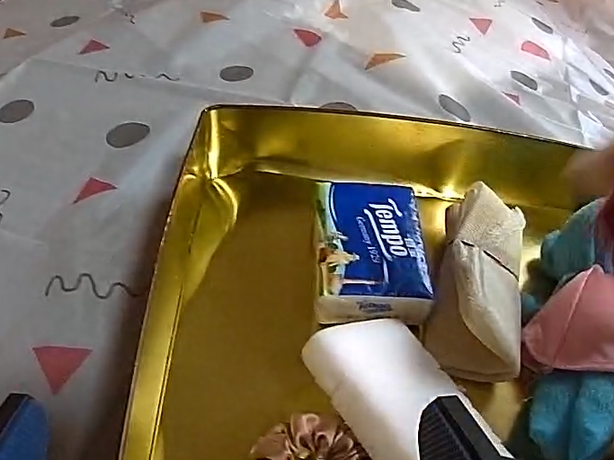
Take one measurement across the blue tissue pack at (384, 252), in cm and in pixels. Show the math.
Actual span ≈ 5.2 cm
Edge pixels: (317, 252), (426, 253)
Span in pixels = √((426 − 317)² + (253 − 252)²) = 109 px
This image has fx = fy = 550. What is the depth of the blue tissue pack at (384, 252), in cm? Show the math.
Distance from the camera = focal length × actual span / span in pixels = 550 × 5.2 / 109 = 26.2 cm
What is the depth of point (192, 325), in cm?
25.8
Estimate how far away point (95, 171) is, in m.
0.345
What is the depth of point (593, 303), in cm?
21.8
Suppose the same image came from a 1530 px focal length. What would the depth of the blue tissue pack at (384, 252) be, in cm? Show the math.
Distance from the camera = focal length × actual span / span in pixels = 1530 × 5.2 / 109 = 73.0 cm
